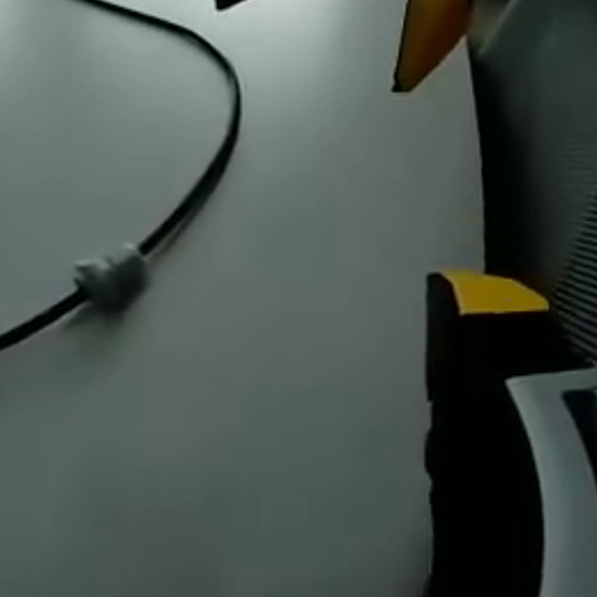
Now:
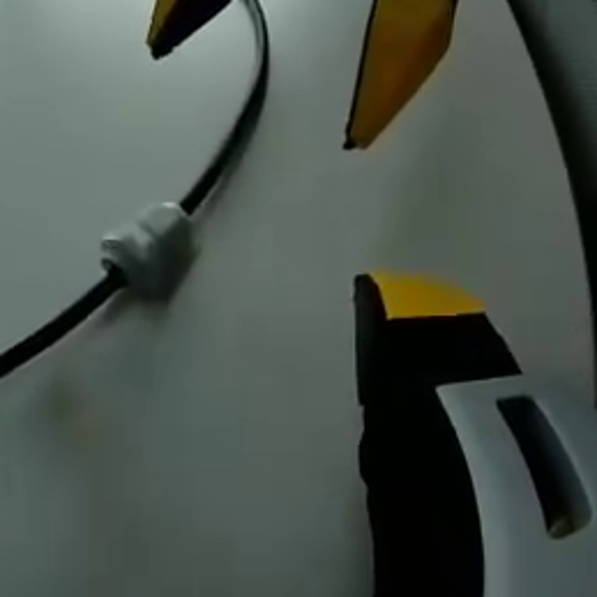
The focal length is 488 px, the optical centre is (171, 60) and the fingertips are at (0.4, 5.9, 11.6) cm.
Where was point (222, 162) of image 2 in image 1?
[182, 211]
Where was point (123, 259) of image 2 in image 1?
[87, 280]
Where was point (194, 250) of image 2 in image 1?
[145, 281]
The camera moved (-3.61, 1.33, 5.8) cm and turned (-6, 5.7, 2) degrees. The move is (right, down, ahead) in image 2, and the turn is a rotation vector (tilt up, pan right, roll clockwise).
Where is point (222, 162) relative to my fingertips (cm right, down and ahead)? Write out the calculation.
In image 1: (182, 211)
Lens distortion: small
Corrected for the turn = (182, 211) rotated by (6, -5.7, -2) degrees = (138, 157)
Disparity in x = 138 - 222 = -84 px
Pixels from centre = 138 - 171 = -33 px
Depth = (focal length * move right - pixels from centre * move ahead) / disparity = (488 * (-3.61) - (-33) * 5.8) / (-84) = (-1761.68 - (-191.4)) / (-84) = -1570.28 / (-84) = 18.7 cm
Right of the camera = (x - centre x) * depth / focal length = (222 - 171) * 18.7 / 488 = 2.0 cm
Down from the camera = (y - centre y) * depth / focal length = (162 - 60) * 18.7 / 488 = 3.9 cm
Offset = (right, down, depth) - fingertips = (2.0, 3.9, 18.7) - (0.4, 5.9, 11.6) = (1.6, -2.0, 7.1) cm
Between the fingers? no
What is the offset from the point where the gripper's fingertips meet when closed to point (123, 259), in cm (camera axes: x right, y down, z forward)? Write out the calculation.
In image 1: (87, 280)
Lens distortion: noticeable, but triangulation still works here
Corrected for the turn = (87, 280) rotated by (6, -5.7, -2) degrees = (47, 228)
Disparity in x = 47 - 123 = -76 px
Pixels from centre = 47 - 171 = -124 px
Depth = (focal length * move right - pixels from centre * move ahead) / disparity = (488 * (-3.61) - (-124) * 5.8) / (-76) = (-1761.68 - (-719.2)) / (-76) = -1042.48 / (-76) = 13.7 cm
Right of the camera: about -1.4 cm
Down from the camera: about 5.9 cm
Offset = (right, down, depth) - fingertips = (-1.4, 5.9, 13.7) - (0.4, 5.9, 11.6) = (-1.8, 0.0, 2.1) cm
Between the fingers? no
